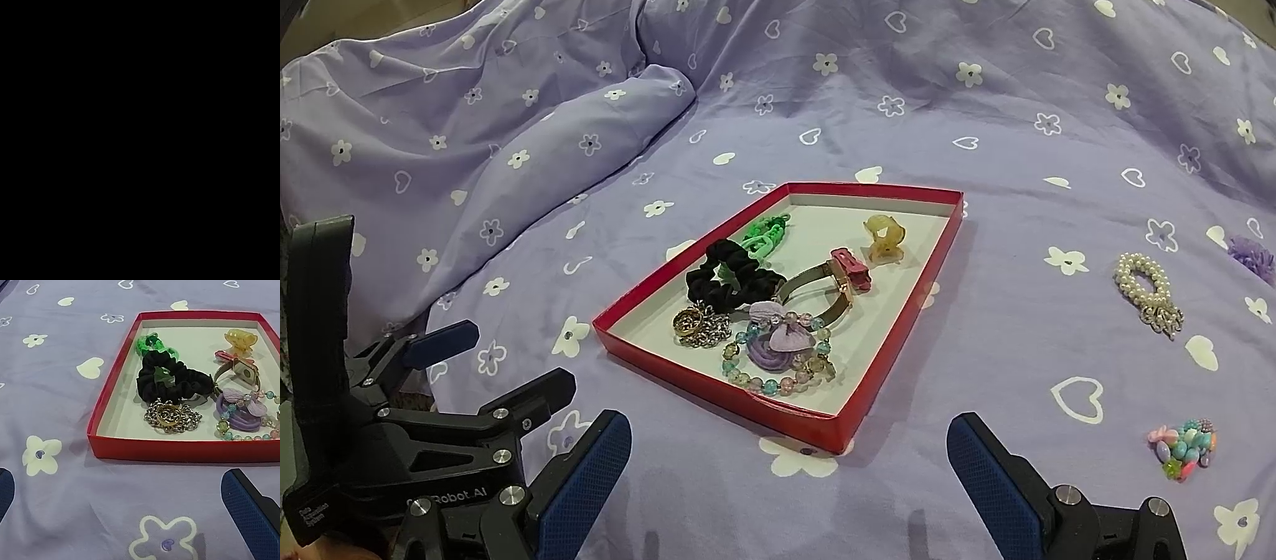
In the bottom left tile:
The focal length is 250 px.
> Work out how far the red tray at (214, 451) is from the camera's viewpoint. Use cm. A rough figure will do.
Looks like 18 cm.
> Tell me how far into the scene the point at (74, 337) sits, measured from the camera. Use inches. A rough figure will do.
Estimated at 15 in.
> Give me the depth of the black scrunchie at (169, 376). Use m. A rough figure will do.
Around 0.26 m.
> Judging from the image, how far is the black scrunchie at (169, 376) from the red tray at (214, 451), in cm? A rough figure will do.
approx 11 cm
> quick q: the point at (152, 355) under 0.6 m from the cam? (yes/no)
Yes
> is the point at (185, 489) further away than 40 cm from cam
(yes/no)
No
